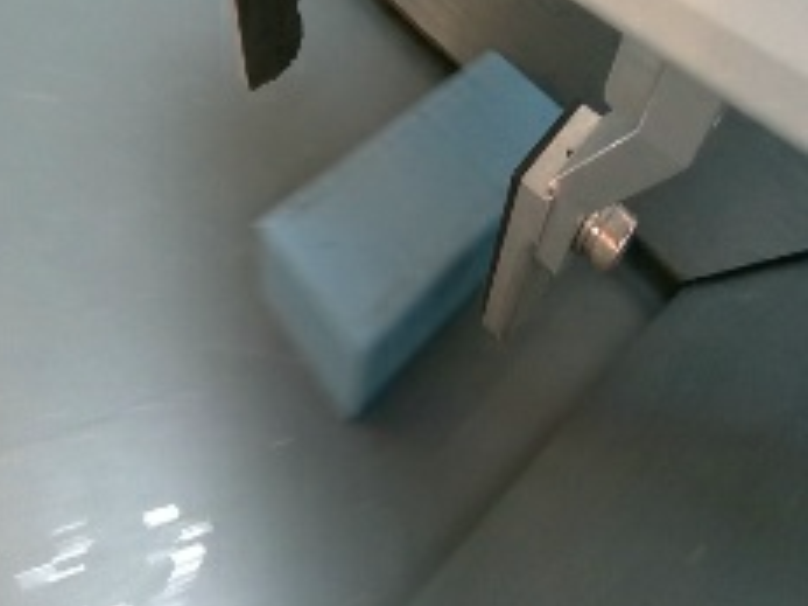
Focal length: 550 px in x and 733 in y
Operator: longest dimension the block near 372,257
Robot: 10.1 centimeters
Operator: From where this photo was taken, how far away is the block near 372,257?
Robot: 14.1 centimeters
